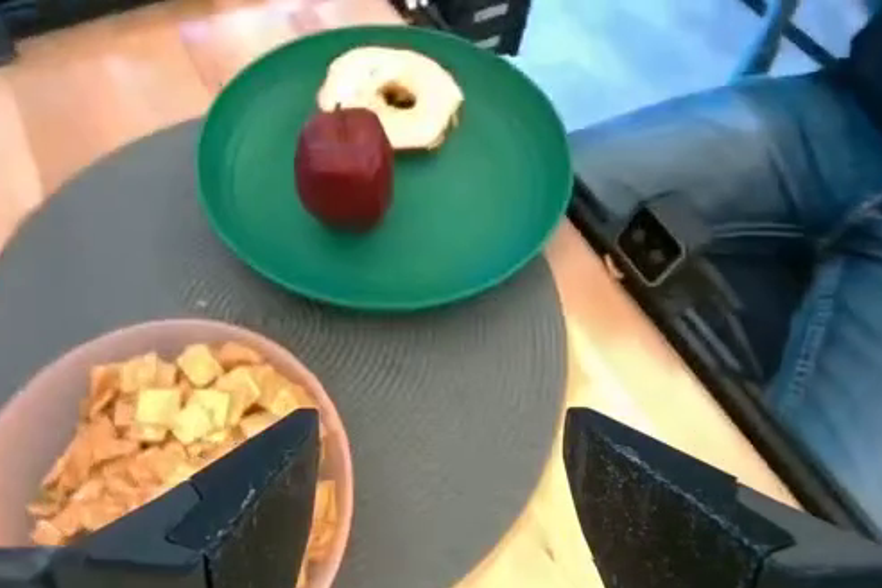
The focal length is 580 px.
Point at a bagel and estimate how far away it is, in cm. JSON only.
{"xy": [382, 79], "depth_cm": 43.8}
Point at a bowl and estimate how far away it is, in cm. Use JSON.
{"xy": [27, 436], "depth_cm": 27.7}
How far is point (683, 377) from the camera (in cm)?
37.7
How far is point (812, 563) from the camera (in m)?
0.055
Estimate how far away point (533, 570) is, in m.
0.316
